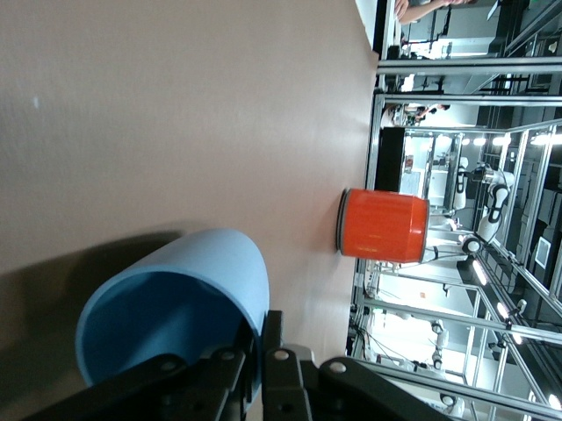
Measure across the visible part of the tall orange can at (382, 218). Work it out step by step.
Actual span ≈ 17.1 cm
Edges: (377, 260), (386, 191)
Span in the image = √((386 − 377)² + (260 − 191)²) = 70 px
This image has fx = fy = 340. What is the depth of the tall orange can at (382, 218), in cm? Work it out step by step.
Distance = focal length × actual span ÷ span in the image = 340 × 17.1 ÷ 70 = 83.1 cm
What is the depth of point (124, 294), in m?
0.16
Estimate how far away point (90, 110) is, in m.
0.15
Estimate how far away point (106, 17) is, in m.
0.15
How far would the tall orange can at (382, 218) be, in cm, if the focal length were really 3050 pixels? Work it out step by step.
Distance = focal length × actual span ÷ span in the image = 3050 × 17.1 ÷ 70 = 745.1 cm
